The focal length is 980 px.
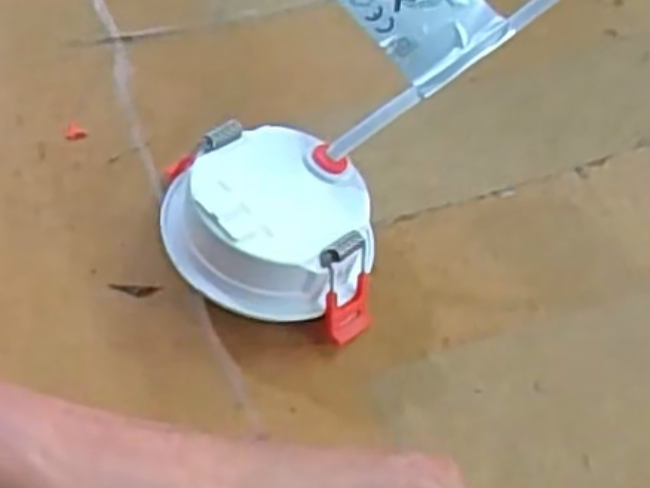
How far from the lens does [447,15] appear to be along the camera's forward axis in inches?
13.03

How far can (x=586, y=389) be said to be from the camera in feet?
1.074

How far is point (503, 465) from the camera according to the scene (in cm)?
31.2

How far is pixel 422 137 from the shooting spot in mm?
374

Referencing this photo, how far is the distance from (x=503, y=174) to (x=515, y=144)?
1.5 centimetres

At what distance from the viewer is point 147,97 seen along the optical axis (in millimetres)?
369

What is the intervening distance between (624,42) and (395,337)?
17.0cm

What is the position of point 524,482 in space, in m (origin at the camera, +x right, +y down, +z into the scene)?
(0.062, 0.074, 0.309)

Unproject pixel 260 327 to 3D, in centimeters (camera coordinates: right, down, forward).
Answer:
(-2.1, 2.8, 32.6)

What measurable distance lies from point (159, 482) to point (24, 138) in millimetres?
189

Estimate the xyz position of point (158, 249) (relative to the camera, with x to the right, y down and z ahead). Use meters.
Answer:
(-0.057, 0.002, 0.335)

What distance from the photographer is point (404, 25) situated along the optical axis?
0.329 metres

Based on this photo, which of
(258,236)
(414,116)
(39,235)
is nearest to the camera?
(258,236)

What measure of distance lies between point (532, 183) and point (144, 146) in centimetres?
14.5

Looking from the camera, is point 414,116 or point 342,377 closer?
point 342,377

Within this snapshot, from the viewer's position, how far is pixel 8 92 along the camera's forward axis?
36.5cm

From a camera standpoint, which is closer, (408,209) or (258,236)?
(258,236)

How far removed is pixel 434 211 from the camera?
35.7cm

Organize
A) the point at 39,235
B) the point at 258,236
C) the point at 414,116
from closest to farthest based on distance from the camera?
1. the point at 258,236
2. the point at 39,235
3. the point at 414,116

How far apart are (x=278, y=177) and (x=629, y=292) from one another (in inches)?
5.17

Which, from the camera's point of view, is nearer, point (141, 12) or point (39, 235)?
point (39, 235)

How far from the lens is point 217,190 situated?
12.35 inches

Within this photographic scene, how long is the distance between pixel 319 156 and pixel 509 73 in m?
0.103
